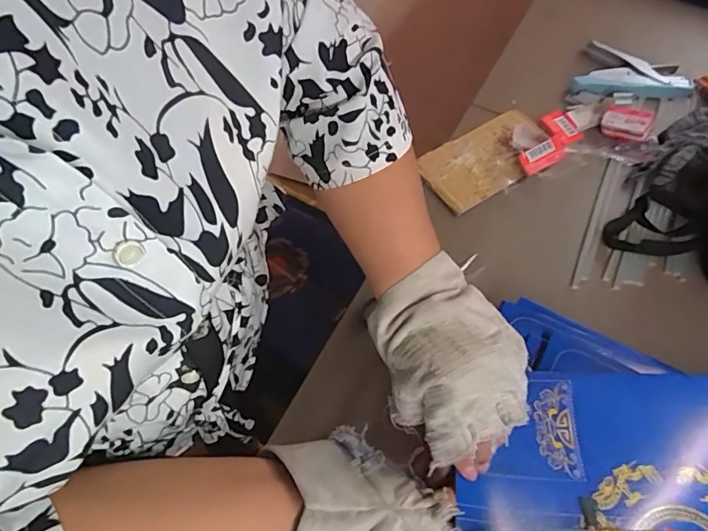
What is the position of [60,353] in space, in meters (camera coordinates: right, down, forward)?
(-0.108, 0.032, 0.183)

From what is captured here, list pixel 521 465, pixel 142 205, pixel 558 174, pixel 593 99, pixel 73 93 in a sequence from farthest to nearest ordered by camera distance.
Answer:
pixel 593 99 > pixel 558 174 > pixel 521 465 > pixel 142 205 > pixel 73 93

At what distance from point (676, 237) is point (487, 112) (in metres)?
0.279

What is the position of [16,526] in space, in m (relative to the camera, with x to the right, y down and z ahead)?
(-0.170, 0.132, 0.251)

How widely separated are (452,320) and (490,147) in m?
0.350

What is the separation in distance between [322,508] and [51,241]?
22.6 cm

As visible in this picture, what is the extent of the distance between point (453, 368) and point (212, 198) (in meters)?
0.205

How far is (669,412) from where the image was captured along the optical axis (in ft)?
1.325

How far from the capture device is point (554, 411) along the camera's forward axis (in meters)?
0.408

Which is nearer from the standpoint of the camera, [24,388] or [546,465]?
[24,388]

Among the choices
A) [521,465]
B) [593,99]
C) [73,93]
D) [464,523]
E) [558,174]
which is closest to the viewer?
[73,93]

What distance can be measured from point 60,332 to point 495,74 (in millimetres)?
688

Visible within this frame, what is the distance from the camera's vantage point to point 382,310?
38.8 cm

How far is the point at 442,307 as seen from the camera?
1.214ft

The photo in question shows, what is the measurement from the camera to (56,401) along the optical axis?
0.185 meters

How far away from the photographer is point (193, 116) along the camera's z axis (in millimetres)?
216

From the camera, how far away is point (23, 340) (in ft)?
0.563

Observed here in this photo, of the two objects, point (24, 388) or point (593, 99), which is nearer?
point (24, 388)

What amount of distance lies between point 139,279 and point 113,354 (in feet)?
0.111

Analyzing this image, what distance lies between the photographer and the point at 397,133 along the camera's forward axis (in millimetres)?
371

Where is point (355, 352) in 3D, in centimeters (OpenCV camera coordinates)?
(0.1, 9.1, 52.4)

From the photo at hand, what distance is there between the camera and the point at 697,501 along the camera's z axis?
1.213 feet

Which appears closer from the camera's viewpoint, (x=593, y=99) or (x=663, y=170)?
(x=663, y=170)
